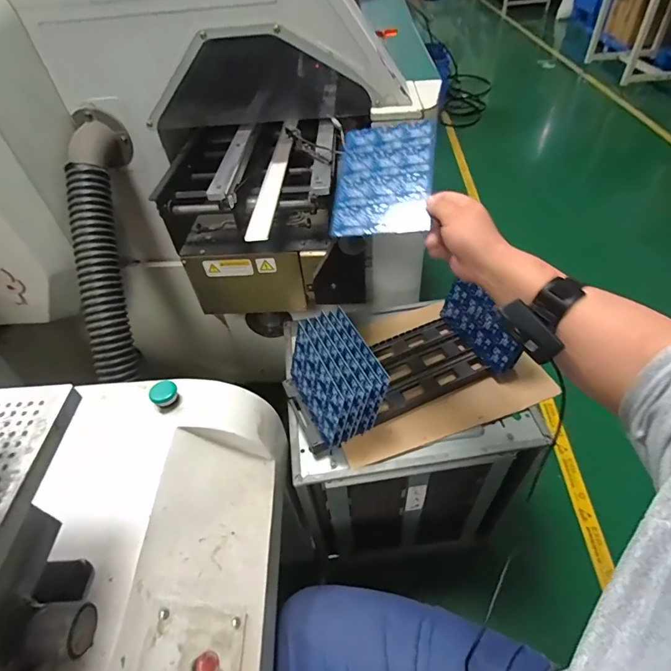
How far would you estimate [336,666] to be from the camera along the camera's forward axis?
1.655 ft

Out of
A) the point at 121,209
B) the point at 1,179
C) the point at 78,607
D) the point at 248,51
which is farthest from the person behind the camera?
the point at 248,51

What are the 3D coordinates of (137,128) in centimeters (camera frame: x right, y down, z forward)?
(-40.8, -42.7, 84.0)

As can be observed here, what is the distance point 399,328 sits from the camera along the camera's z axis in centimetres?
89.8

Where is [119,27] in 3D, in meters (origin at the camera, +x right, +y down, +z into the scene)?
(-0.387, -0.551, 0.728)

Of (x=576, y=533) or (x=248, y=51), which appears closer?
(x=576, y=533)

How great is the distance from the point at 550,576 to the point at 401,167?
1.087 m

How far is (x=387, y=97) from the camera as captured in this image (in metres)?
0.786

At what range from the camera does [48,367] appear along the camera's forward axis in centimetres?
106.2

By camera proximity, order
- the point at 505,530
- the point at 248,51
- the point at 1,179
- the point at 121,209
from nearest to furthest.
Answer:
the point at 1,179 < the point at 121,209 < the point at 505,530 < the point at 248,51

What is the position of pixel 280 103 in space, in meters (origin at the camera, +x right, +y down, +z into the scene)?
(-0.138, -0.585, 1.026)

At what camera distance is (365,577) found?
105.9cm

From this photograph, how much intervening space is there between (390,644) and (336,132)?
33.93 inches

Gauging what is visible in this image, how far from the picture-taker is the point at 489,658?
1.614ft

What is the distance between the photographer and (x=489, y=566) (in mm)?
1022

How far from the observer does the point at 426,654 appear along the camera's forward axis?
498 mm

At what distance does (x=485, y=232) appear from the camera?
0.483 m

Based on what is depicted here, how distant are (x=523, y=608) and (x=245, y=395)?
945 millimetres

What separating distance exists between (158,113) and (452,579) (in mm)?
1281

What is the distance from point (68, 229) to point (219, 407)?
0.522m

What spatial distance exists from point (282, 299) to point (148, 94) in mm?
478

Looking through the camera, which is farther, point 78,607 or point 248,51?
point 248,51
